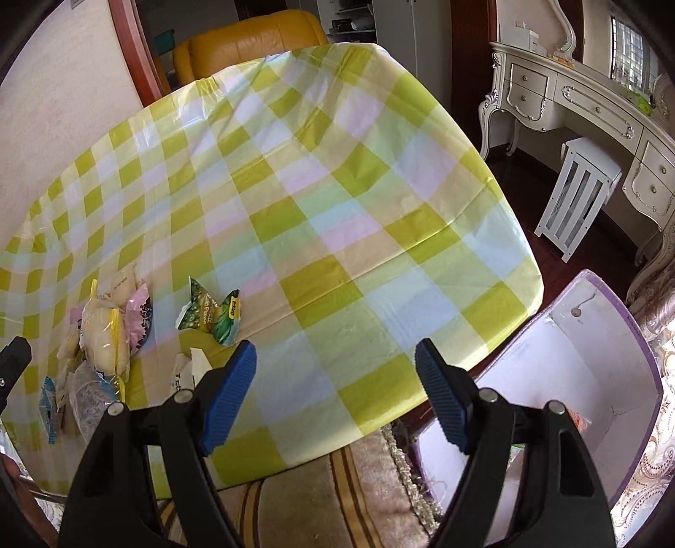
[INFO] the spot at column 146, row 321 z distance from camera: 21.2 cm
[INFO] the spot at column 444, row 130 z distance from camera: 21.6 cm
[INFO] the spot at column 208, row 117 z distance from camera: 41.4 cm
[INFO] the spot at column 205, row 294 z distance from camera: 18.9 cm
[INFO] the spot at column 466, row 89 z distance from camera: 105.9 cm
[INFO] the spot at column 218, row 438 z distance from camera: 6.4 cm
